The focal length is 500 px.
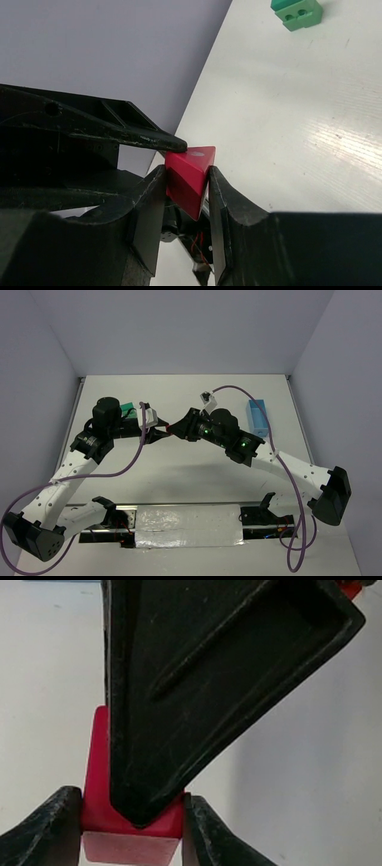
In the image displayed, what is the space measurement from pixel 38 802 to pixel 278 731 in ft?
0.790

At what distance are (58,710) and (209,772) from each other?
0.176 m

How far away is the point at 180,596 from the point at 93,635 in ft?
1.482

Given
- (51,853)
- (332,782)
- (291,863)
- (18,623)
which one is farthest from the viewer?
(18,623)

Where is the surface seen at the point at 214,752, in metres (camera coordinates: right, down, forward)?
(0.006, 0.008, 0.134)

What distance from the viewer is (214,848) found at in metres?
0.099

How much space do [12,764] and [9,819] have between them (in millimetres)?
58

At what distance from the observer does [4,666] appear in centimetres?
55.3

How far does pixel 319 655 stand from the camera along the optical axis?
129 millimetres

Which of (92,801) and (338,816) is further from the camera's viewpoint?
(338,816)

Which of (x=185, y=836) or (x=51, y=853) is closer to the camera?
(x=51, y=853)

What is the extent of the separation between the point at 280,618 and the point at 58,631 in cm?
47.9

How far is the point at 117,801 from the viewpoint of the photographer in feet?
0.435

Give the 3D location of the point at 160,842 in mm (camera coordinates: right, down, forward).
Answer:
(-9, 36, 145)

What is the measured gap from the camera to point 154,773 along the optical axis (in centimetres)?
13.1

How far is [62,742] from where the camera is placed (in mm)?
496

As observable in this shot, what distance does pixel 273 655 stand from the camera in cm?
13.2

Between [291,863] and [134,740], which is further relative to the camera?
[291,863]

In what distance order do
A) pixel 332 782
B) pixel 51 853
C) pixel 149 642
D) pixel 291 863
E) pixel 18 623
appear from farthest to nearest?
pixel 18 623 > pixel 332 782 > pixel 291 863 > pixel 149 642 > pixel 51 853

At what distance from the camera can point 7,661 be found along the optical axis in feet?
1.825

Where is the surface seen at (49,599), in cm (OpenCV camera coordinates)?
(-17.2, -15.0, 59.4)

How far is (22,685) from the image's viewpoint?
0.537 meters

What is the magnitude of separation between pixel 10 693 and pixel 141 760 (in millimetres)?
447
